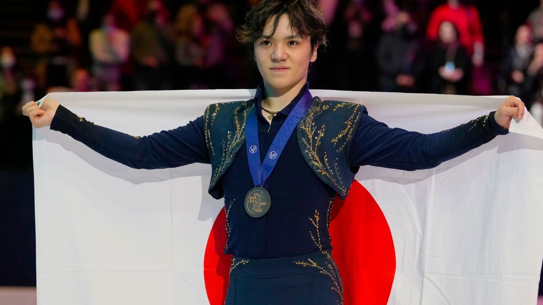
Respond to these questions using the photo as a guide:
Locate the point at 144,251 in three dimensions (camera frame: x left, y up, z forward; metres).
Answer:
(0.51, -0.40, 5.43)

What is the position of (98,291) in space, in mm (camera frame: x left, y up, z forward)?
(687, -551, 5371)

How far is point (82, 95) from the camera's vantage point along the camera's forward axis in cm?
536

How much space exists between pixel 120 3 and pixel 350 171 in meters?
9.42

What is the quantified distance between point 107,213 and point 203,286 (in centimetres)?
48

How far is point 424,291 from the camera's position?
518 cm

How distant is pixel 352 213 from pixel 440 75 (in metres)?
7.01

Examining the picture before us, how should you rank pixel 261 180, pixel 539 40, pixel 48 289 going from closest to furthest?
pixel 261 180
pixel 48 289
pixel 539 40

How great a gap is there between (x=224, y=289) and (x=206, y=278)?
0.09 metres

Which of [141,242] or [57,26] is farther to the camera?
[57,26]

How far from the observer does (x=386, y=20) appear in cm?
1329

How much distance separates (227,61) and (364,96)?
27.3 ft

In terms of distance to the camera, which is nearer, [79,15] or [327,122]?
[327,122]

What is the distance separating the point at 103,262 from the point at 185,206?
40cm

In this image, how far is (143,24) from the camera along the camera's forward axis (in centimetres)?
1312

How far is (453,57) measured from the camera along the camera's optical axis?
12.2 meters

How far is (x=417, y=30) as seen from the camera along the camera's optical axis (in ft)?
43.5

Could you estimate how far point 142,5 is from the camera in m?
13.8

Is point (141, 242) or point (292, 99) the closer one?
point (292, 99)

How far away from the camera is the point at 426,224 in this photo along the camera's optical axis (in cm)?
521

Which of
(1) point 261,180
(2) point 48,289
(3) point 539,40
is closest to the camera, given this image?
(1) point 261,180

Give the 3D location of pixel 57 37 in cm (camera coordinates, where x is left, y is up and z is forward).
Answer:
(215, 115, 1359)

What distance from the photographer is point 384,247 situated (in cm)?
531
